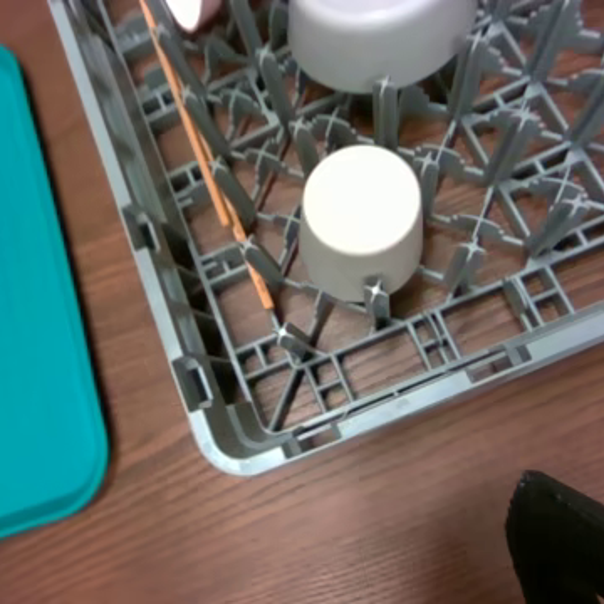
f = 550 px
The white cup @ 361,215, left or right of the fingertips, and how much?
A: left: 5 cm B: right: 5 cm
B: right: 5 cm
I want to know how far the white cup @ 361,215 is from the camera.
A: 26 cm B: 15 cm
A: 26 cm
